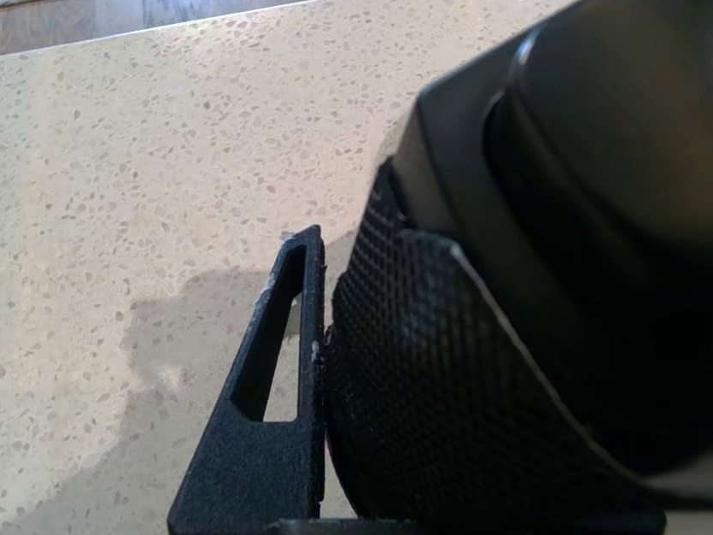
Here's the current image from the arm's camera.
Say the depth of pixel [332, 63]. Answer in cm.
26.9 cm

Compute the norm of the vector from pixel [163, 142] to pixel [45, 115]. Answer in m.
0.065 m

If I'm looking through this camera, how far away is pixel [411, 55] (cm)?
27.0 cm

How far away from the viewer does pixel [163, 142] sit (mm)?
257 mm

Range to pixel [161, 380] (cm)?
21.4 cm

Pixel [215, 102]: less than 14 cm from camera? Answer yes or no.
No

